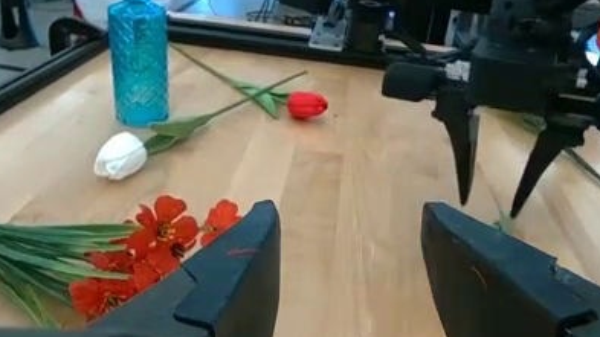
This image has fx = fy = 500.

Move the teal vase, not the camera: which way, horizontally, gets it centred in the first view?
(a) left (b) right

b

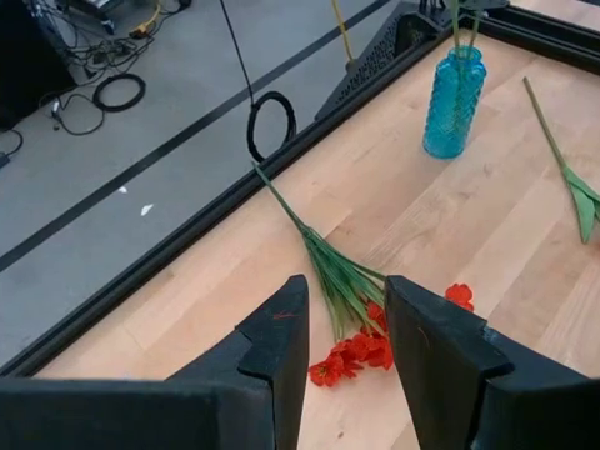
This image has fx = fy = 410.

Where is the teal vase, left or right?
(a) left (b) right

b

